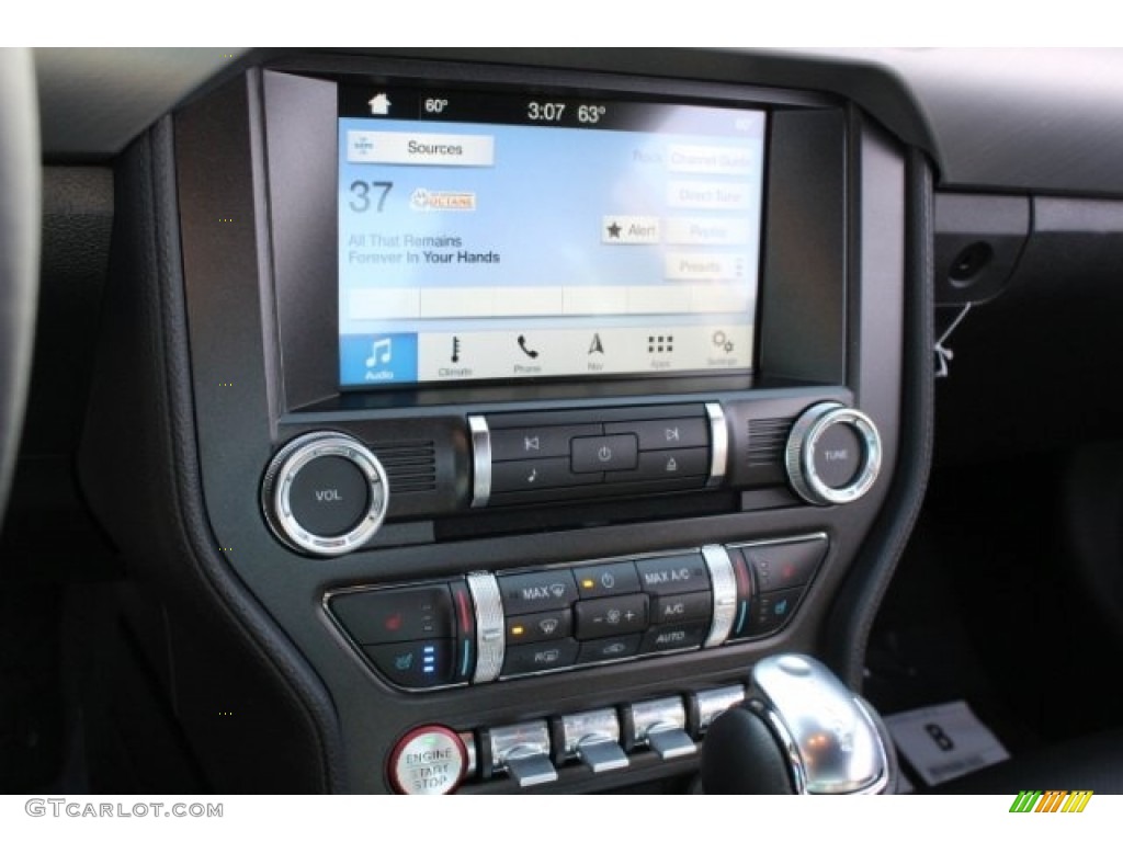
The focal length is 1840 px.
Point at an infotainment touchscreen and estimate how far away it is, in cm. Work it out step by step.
Pixel: (544, 237)
Edges: (341, 237), (759, 237)
Span in pixels = 759 - 341 = 418 px
True span: about 17.1 cm
Distance from the camera = focal length * true span / span in pixels = 1840 * 17.1 / 418 = 75.3 cm
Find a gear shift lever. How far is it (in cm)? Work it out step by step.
Pixel: (796, 736)
Edges: (706, 738), (886, 736)
Span in pixels = sqrt((886 - 706)^2 + (738 - 736)^2) = 180 px
True span: about 6.5 cm
Distance from the camera = focal length * true span / span in pixels = 1840 * 6.5 / 180 = 66.4 cm
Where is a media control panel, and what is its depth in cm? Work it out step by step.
Pixel: (577, 612)
Edges: (352, 643), (809, 581)
Span in pixels = sqrt((809 - 352)^2 + (643 - 581)^2) = 461 px
True span: about 19.3 cm
Distance from the camera = focal length * true span / span in pixels = 1840 * 19.3 / 461 = 77.0 cm
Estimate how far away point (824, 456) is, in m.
0.802
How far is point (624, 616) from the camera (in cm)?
77.5
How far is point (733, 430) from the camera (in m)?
0.782
